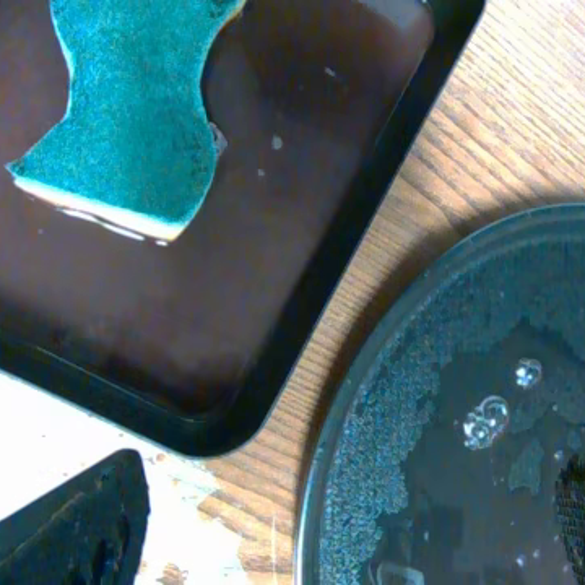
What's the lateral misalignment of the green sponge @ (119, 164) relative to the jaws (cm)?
Around 9.0 centimeters left.
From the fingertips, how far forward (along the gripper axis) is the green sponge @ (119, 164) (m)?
It's 0.135 meters.
